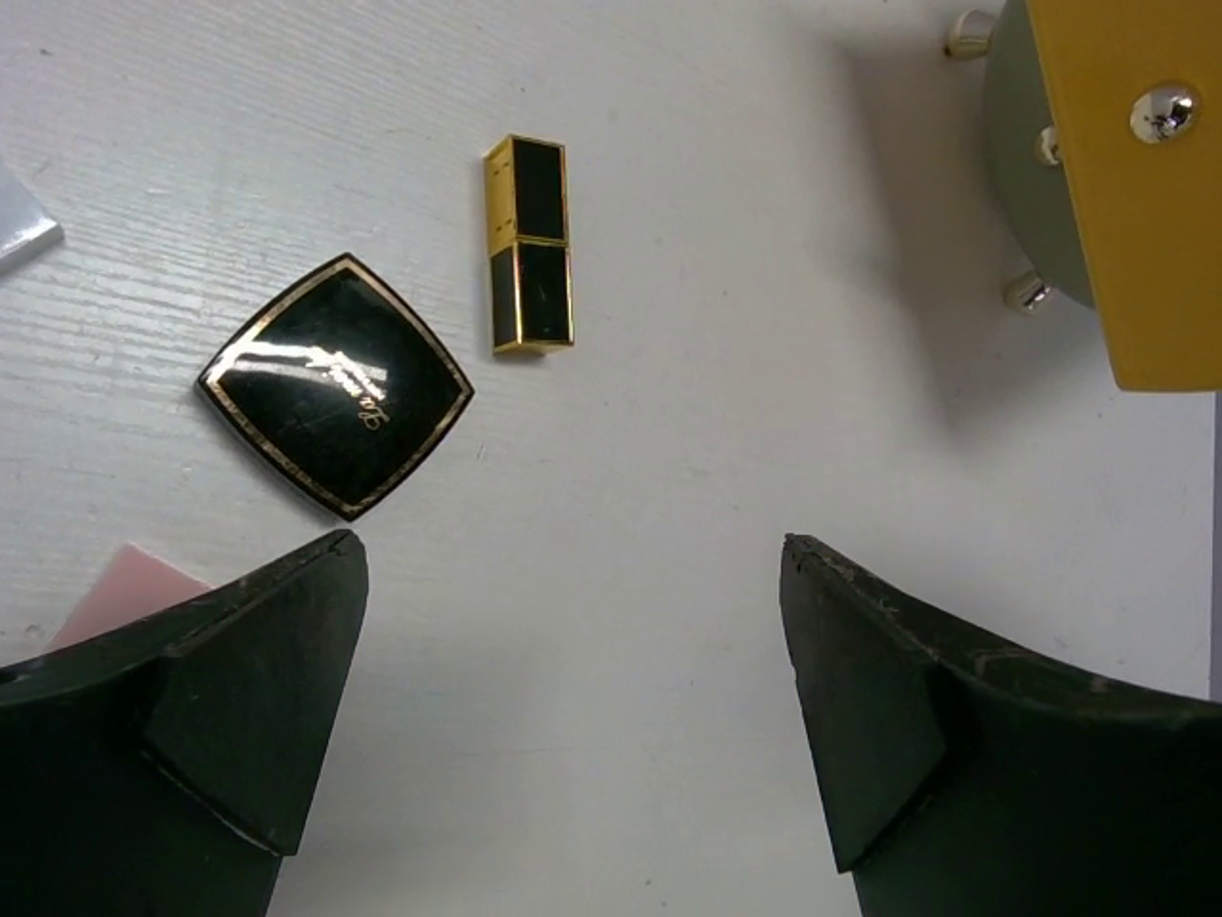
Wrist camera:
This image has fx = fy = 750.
**Question:** How wide is the square black compact @ (337,383), for grasping purposes? Use centimeters.
**Answer:** 6.5

**Question:** Please report the distance between the lens and the square black compact @ (337,383). Use centimeters.
**Answer:** 23.0

